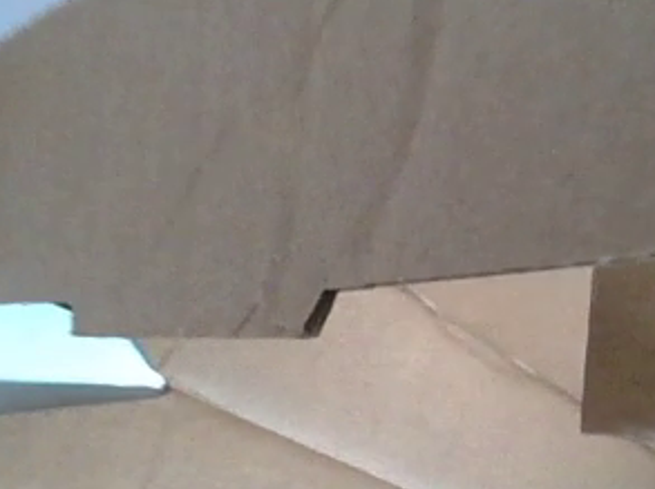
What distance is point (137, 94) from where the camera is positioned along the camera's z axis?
0.402 feet

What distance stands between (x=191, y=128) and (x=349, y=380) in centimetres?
13.1

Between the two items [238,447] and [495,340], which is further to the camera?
[495,340]

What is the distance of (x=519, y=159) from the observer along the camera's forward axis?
6.8cm

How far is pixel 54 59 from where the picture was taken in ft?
0.477

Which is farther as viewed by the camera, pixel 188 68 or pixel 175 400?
pixel 175 400

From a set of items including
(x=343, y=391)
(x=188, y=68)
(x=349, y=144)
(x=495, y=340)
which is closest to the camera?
(x=349, y=144)

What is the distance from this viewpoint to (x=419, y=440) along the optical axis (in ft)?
0.802

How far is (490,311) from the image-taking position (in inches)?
10.11

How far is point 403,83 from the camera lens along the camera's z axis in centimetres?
8.1

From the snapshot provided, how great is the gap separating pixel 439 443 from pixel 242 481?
0.233 ft

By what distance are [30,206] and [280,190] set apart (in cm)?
6.6

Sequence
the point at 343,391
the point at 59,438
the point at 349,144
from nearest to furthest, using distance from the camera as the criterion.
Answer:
the point at 349,144 → the point at 59,438 → the point at 343,391

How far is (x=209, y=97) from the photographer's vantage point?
0.354ft

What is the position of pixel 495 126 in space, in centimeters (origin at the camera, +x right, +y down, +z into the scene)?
(1.4, -0.9, 7.1)

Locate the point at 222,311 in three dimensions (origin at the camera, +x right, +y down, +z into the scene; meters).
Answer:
(-0.012, 0.008, 0.100)

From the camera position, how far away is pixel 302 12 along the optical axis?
0.095 m

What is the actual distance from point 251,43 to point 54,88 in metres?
0.054

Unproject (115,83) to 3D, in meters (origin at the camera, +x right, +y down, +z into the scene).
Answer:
(-0.029, -0.022, 0.128)

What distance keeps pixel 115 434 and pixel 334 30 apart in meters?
0.118

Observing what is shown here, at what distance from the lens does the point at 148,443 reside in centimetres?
18.7

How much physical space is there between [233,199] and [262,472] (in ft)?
0.395

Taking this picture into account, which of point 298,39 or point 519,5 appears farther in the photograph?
point 298,39
